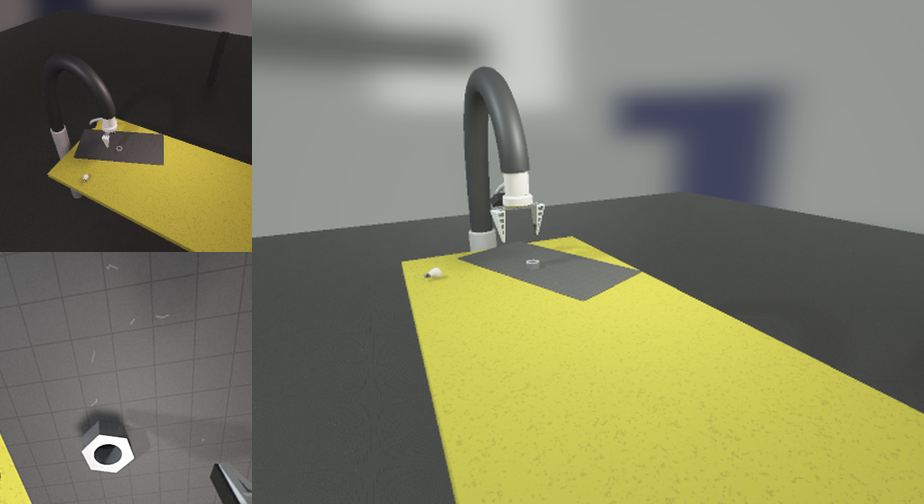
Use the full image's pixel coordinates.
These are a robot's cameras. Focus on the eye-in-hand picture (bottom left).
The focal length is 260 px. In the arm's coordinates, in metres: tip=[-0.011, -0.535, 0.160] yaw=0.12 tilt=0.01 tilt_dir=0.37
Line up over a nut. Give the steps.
Nut: pixel (109, 455)
Where the gripper would land: (100, 388)
Gap right in the picture ≈ 0.007 m
Gap up in the picture ≈ -0.054 m
Picture right, in the arm's axes = (cos(yaw), sin(yaw)) = (cos(0.12), sin(0.12)) = (0.993, 0.120)
Picture up, in the arm's axes = (-sin(yaw), cos(yaw)) = (-0.120, 0.993)
Move = gap right × picture right + gap up × picture up = 0.007 × (0.993, 0.120) + (-0.054) × (-0.120, 0.993) = (0.013, -0.053) m
Target = tip + move = (-0.011, -0.535) + (0.013, -0.053) = (0.002, -0.588) m
Length of the move = √(0.013² + (-0.053)²) = 0.055 m
Lined up to begin with (within 0.02 m)? 0.055 ≥ 0.02, so no
